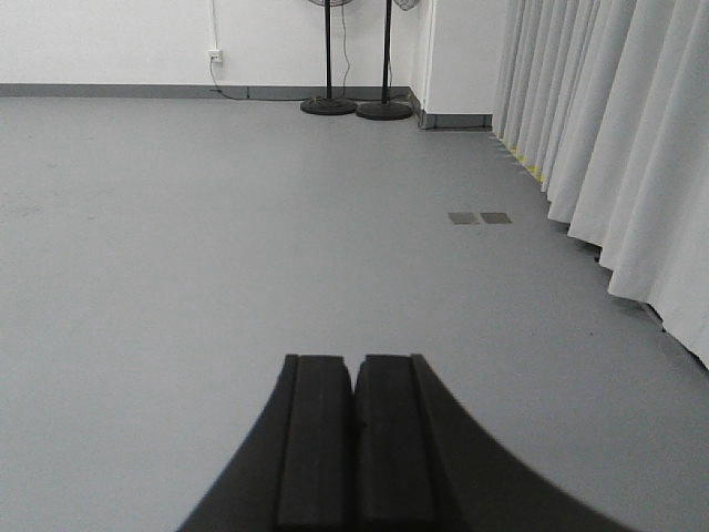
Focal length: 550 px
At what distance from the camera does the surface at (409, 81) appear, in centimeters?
392.7 cm.
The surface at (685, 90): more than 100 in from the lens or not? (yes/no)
No.
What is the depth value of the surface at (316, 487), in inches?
3.6 in.
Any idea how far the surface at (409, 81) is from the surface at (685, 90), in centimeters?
268.2 cm.
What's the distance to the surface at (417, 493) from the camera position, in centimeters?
9.0 cm.
